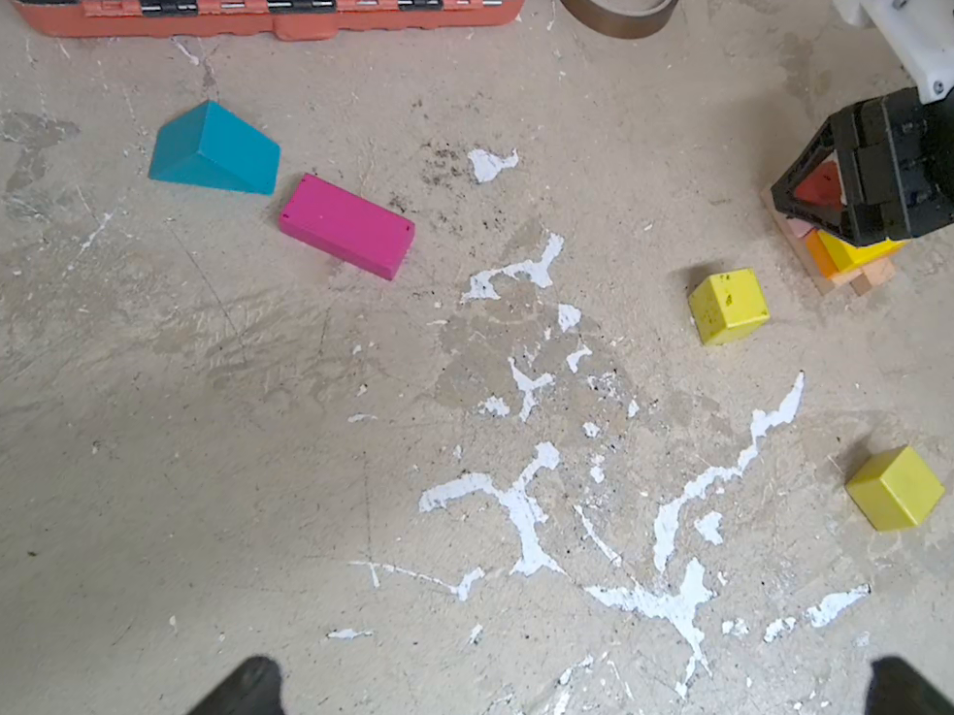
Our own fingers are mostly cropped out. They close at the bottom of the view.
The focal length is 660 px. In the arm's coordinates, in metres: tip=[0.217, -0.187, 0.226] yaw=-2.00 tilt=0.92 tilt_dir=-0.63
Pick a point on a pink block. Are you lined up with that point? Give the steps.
Pink block: at (368, 236)
Going straight down, the gripper lands at: (439, 669)
Offset right in the image: about -0.051 m
Offset up in the image: about 0.187 m
Image right, in the arm's axes = (cos(yaw), sin(yaw)) = (cos(-2.00), sin(-2.00)) = (-0.416, -0.909)
Image up, in the arm's axes = (-sin(yaw), cos(yaw)) = (0.909, -0.416)
Move = offset right * image right + offset up * image up = -0.051 * (-0.416, -0.909) + 0.187 * (0.909, -0.416) = (0.191, -0.031) m
New position = tip + move = (0.217, -0.187) + (0.191, -0.031) = (0.408, -0.218) m
Distance to move = sqrt(0.191^2 + (-0.031)^2) = 0.193 m
Lined up (within 0.02 m)? 0.193 >= 0.02, so no
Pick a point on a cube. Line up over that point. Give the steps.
Cube: at (730, 301)
Going straight down, the gripper lands at: (439, 669)
Offset right in the image: about 0.141 m
Offset up in the image: about 0.168 m
Image right, in the arm's axes = (cos(yaw), sin(yaw)) = (cos(-2.00), sin(-2.00)) = (-0.416, -0.909)
Image up, in the arm's axes = (-sin(yaw), cos(yaw)) = (0.909, -0.416)
Move = offset right * image right + offset up * image up = 0.141 * (-0.416, -0.909) + 0.168 * (0.909, -0.416) = (0.094, -0.198) m
New position = tip + move = (0.217, -0.187) + (0.094, -0.198) = (0.311, -0.385) m
Distance to move = sqrt(0.094^2 + (-0.198)^2) = 0.219 m
Already lined up (within 0.02 m)? 0.219 >= 0.02, so no
